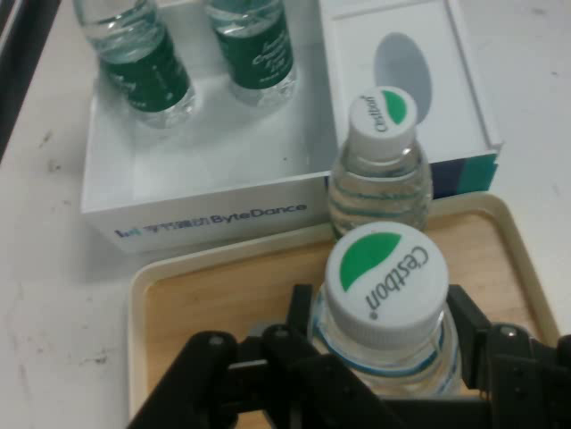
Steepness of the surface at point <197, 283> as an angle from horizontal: 1°
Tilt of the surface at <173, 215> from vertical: 2°
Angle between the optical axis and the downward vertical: 29°
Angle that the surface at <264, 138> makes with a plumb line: 89°
